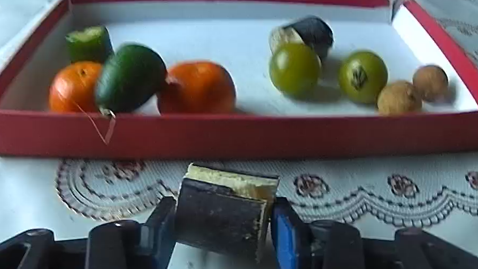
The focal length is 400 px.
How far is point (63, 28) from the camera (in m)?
0.321
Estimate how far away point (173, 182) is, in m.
0.199
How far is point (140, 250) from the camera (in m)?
0.102
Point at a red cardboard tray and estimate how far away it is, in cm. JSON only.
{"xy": [224, 24], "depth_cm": 34.5}
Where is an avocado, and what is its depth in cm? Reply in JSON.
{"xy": [135, 69], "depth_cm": 19.7}
